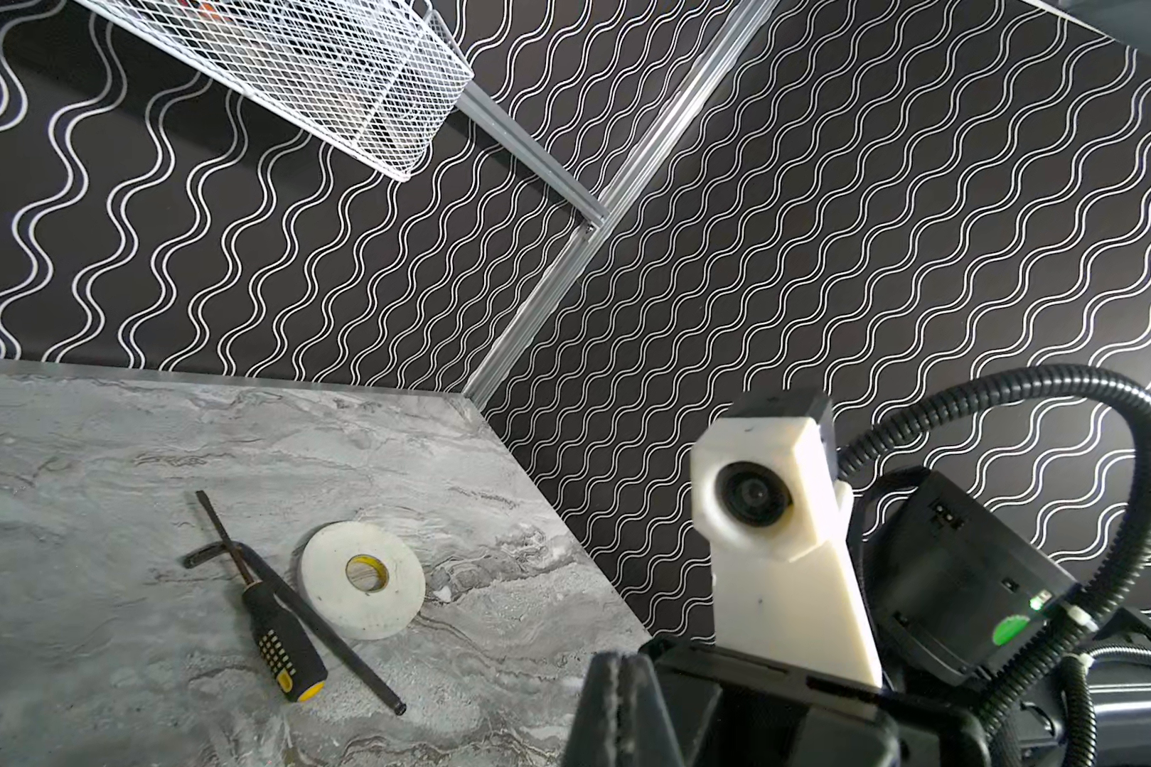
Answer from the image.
Drag the white tape roll horizontally toward the nearest side edge of the frame. Which of its sides is at the back, left or right?
=> right
Which side edge of the image is the white tape roll not close to, left or right?
=> right
